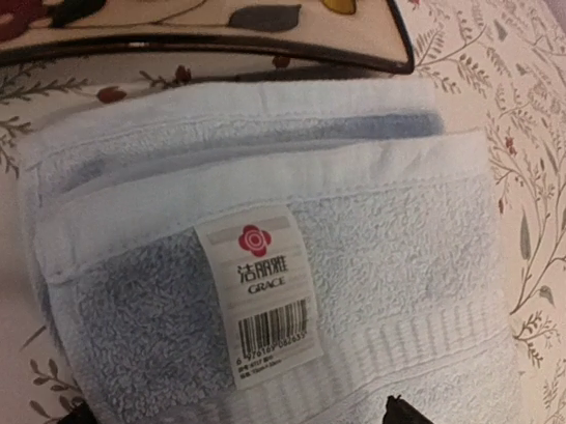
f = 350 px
To be horizontally centred in the wrist-camera photo, does the towel located at (388, 197) need to move right or left? -> left
In this photo, with respect to the towel located at (388, 197), does the white barcode label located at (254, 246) appear left or right? -> left
